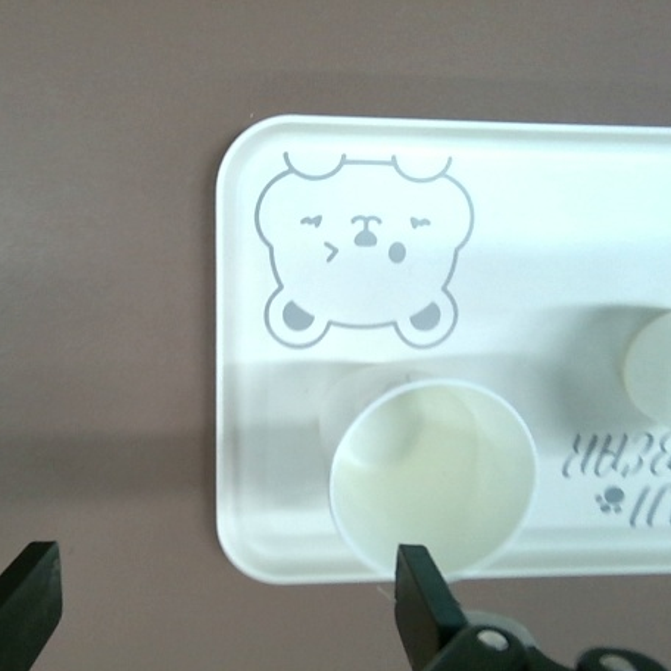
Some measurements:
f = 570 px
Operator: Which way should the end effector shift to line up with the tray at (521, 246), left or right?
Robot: right
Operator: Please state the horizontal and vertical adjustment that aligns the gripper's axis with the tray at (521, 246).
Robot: 13.4 cm to the right / 10.7 cm up
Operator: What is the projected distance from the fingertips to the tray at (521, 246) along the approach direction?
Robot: around 11.9 cm
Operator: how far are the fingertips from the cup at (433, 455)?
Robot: around 15.7 cm
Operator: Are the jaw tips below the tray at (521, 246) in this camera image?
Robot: yes
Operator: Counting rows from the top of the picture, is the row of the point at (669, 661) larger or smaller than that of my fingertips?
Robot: larger
